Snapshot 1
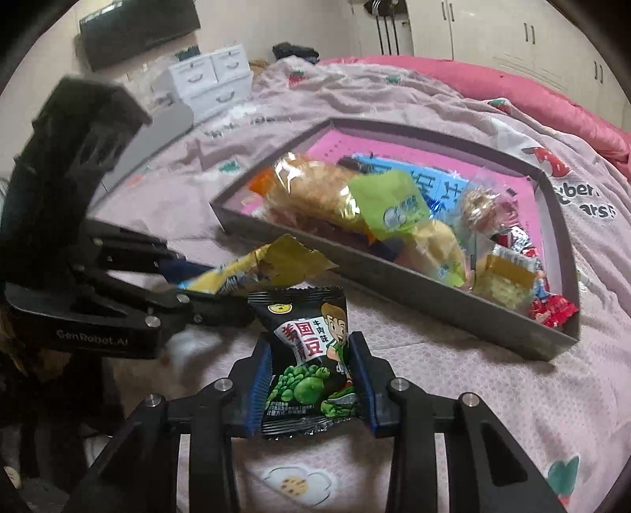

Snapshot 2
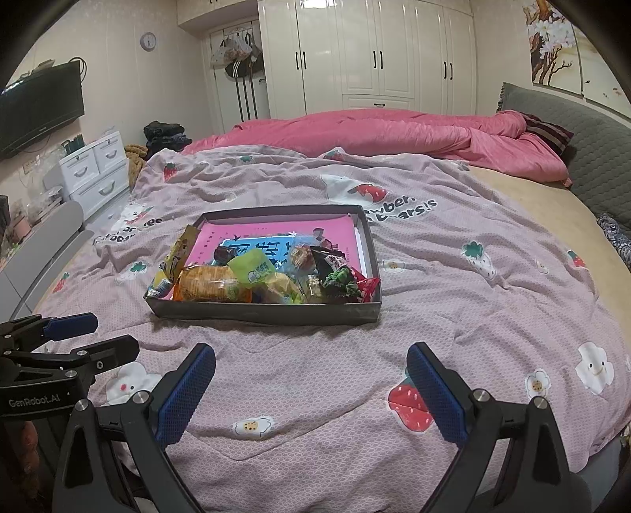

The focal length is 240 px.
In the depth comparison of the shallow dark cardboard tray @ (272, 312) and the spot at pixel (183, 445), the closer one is the spot at pixel (183, 445).
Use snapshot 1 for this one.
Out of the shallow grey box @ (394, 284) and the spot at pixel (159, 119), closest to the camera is the shallow grey box @ (394, 284).
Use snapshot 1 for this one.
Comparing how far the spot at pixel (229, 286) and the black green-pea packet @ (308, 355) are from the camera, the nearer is the black green-pea packet @ (308, 355).
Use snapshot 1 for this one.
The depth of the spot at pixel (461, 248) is 5.1 in.
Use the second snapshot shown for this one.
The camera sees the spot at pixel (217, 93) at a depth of 96.4 in.
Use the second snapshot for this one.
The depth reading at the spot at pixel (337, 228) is 15.7 in.
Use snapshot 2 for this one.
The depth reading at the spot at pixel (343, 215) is 16.5 in.
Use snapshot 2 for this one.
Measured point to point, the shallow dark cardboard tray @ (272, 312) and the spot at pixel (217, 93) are 141.9 in apart.
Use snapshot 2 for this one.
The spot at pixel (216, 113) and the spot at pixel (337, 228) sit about 136.3 in from each other.
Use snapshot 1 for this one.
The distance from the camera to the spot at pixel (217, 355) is 5.7 in.
